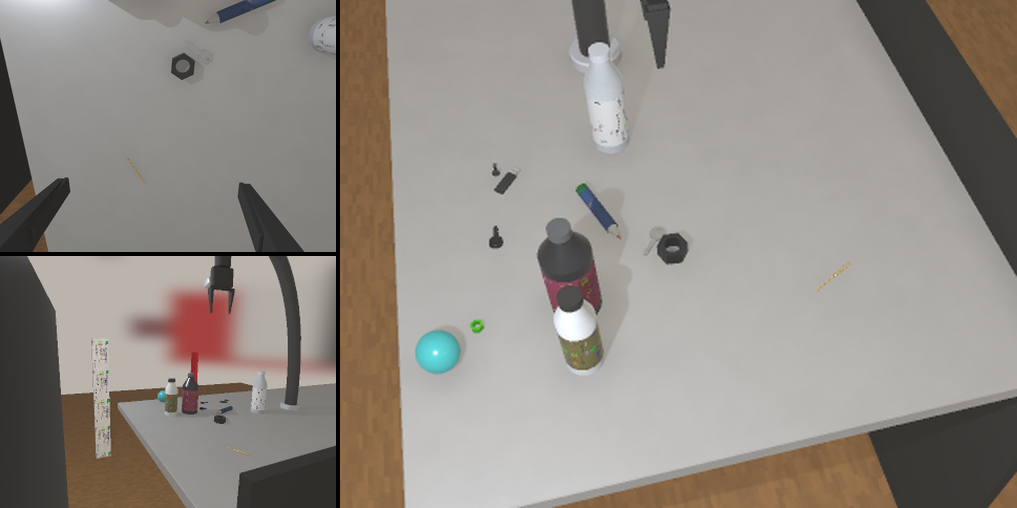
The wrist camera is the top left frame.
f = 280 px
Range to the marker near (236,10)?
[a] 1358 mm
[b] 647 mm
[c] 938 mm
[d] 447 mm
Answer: d
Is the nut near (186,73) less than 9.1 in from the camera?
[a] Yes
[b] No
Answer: b
